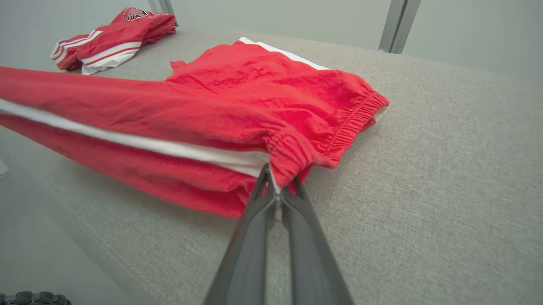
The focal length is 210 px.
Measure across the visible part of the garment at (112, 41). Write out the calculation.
Real size: about 24.5 cm
Endpoints: (58, 68), (169, 14)
Apparent size = sqrt((169 - 58)^2 + (68 - 14)^2) = 123 px
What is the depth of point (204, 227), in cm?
18.1
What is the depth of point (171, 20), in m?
0.463
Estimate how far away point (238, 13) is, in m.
0.843
